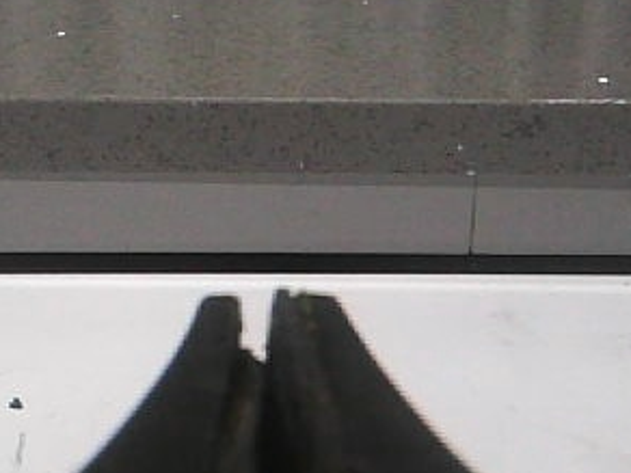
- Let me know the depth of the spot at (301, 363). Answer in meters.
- About 0.103 m.
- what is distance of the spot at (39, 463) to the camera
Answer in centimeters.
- About 41.2 cm.
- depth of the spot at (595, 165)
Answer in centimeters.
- About 52.0 cm.
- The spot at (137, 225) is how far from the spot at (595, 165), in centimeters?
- About 23.0 cm.
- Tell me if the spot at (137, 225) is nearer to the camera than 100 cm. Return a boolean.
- True
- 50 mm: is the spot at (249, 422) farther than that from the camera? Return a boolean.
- True
